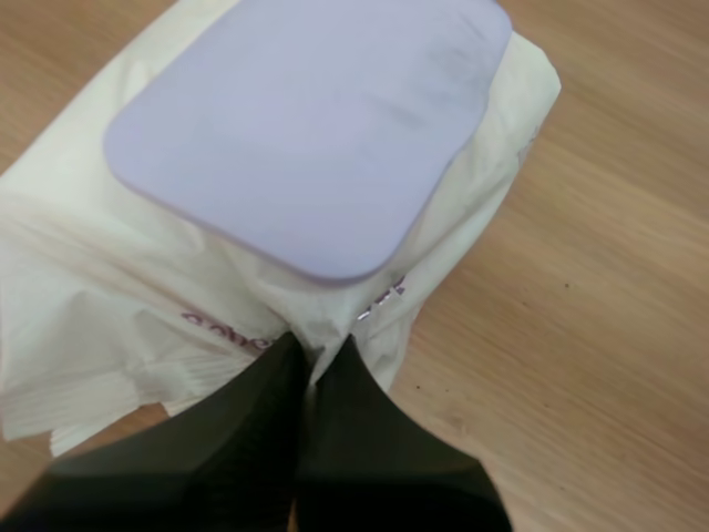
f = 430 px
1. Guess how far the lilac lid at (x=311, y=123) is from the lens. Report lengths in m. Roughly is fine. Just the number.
0.11
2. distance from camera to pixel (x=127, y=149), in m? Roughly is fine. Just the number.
0.10
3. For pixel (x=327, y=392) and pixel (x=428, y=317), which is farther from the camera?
pixel (x=428, y=317)
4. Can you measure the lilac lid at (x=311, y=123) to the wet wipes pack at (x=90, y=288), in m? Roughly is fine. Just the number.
0.07
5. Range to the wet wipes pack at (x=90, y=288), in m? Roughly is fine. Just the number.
0.11
